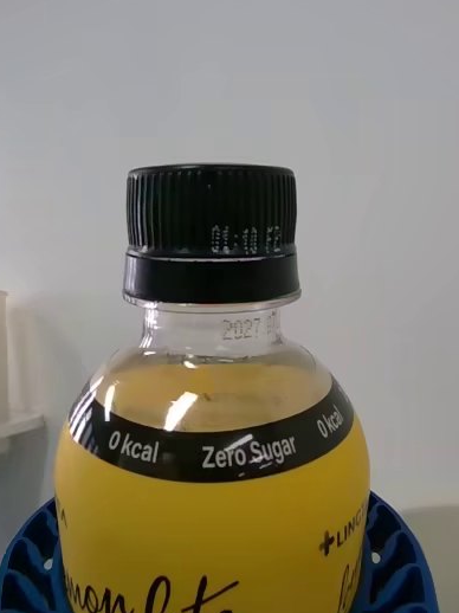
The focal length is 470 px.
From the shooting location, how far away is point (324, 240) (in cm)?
42.5

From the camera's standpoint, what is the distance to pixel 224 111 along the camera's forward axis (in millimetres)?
486

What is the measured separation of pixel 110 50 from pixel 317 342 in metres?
0.451

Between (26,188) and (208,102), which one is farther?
(26,188)

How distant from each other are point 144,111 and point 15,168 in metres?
0.309

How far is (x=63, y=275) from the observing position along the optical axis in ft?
2.352

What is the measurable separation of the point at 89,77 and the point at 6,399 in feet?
1.809

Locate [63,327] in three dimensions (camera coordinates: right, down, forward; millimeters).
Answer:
(-266, 33, 732)

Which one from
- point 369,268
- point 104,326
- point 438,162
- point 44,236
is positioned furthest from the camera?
point 44,236

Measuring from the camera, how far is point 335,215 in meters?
0.417

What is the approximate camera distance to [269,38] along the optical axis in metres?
0.446

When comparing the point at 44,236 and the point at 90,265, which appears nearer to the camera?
the point at 90,265

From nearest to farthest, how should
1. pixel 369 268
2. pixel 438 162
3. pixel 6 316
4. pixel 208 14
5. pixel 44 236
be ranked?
pixel 438 162 → pixel 369 268 → pixel 208 14 → pixel 44 236 → pixel 6 316

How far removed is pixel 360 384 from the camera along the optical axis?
0.412m

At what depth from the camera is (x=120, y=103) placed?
0.587m

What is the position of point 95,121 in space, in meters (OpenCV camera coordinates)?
(-0.180, -0.247, 0.623)

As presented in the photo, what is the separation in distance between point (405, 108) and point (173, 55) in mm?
278

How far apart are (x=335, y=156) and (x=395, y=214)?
0.250 ft

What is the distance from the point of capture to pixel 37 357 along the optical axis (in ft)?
2.575

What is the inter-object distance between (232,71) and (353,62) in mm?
130

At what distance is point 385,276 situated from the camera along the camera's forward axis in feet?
1.284

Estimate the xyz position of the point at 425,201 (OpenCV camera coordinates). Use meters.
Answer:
(0.152, -0.081, 0.370)

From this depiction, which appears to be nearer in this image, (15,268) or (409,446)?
(409,446)
